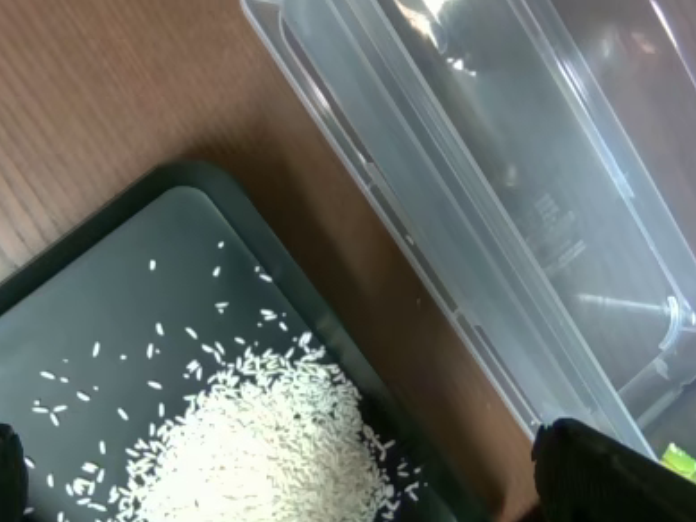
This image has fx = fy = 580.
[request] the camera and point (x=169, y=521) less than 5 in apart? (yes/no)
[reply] no
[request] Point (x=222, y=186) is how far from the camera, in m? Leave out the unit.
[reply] 0.272
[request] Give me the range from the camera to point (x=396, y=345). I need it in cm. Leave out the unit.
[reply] 31.3
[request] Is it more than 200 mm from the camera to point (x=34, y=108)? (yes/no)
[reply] yes
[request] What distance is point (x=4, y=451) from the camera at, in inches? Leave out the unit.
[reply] 3.3
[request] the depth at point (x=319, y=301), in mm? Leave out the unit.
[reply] 293
